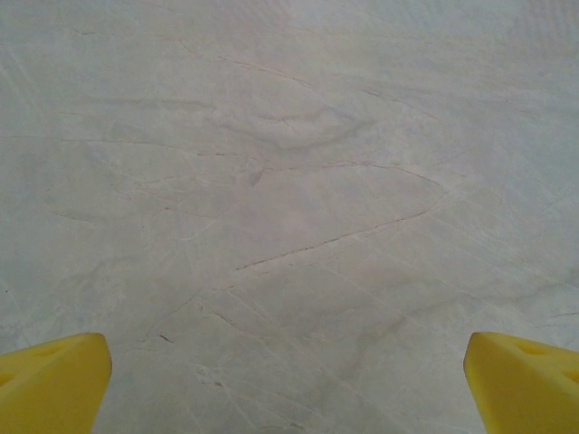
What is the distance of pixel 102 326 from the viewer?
0.457 ft

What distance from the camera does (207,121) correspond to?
0.208m

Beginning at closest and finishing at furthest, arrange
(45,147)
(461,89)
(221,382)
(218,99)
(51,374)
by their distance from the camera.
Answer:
1. (51,374)
2. (221,382)
3. (45,147)
4. (218,99)
5. (461,89)

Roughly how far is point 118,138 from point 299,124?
0.337 feet

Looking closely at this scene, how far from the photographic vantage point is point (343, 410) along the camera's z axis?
129mm

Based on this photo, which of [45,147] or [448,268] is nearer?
[448,268]

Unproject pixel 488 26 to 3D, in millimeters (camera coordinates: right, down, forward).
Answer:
(170, -159, 291)

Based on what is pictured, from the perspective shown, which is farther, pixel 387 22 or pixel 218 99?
pixel 387 22

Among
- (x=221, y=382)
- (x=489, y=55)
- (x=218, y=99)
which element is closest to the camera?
(x=221, y=382)

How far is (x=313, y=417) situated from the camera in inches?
4.99

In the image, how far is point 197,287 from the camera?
151 mm

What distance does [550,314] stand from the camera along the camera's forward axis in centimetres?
15.4

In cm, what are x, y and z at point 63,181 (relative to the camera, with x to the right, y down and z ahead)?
(-11.1, -1.9, 17.8)

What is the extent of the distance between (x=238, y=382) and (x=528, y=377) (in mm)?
94

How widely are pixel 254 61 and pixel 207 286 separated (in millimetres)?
166

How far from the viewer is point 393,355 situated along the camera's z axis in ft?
0.460

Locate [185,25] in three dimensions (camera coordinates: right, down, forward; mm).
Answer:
(-74, -144, 264)

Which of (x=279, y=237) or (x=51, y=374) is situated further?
(x=279, y=237)

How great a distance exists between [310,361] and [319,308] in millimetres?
22

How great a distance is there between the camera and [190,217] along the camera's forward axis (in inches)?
6.70

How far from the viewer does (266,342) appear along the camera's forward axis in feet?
0.461

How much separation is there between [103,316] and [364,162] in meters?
0.147

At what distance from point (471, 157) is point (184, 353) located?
0.185 metres
